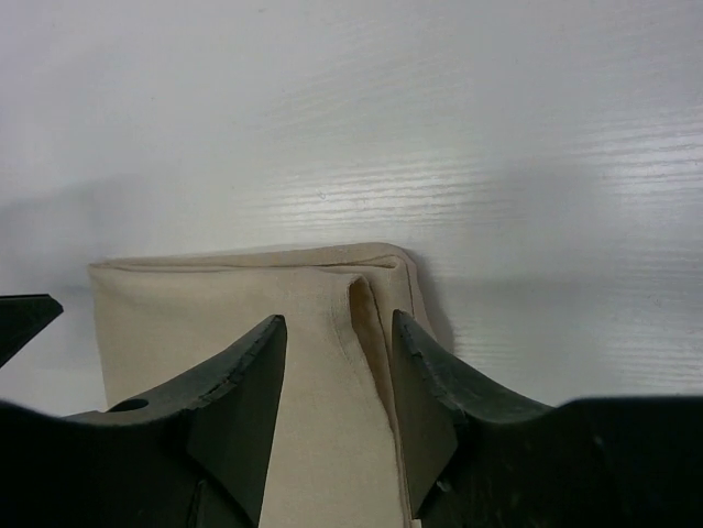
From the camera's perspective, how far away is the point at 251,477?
0.104 metres

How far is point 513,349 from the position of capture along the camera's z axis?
202mm

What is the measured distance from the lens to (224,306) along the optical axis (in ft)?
0.912

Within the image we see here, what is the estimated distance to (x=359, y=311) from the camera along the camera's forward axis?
0.228 m

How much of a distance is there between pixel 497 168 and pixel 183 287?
21.4 centimetres

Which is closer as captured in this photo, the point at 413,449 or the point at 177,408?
the point at 177,408

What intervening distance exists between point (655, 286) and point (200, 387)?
17.6cm

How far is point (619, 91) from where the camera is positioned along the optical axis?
168 millimetres

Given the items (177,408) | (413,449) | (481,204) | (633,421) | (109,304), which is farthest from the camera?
(109,304)

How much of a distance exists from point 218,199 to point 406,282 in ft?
0.437

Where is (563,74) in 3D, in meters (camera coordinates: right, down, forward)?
(0.087, -0.078, 0.176)

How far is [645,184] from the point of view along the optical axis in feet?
0.554

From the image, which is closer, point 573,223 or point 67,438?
point 67,438

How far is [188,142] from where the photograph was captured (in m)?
0.274

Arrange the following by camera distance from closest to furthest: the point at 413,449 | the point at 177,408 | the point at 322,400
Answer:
1. the point at 177,408
2. the point at 413,449
3. the point at 322,400

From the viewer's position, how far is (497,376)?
0.207 meters

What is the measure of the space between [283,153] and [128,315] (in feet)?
0.598

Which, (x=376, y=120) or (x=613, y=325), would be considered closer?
(x=613, y=325)

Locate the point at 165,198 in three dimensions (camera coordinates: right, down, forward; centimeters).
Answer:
(-12.4, -4.4, 29.1)

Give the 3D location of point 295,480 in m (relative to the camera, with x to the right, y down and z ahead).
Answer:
(-0.036, 0.138, 0.275)

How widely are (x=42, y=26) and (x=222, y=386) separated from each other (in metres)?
0.374

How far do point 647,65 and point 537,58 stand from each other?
0.131 ft

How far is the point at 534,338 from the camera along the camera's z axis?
197mm
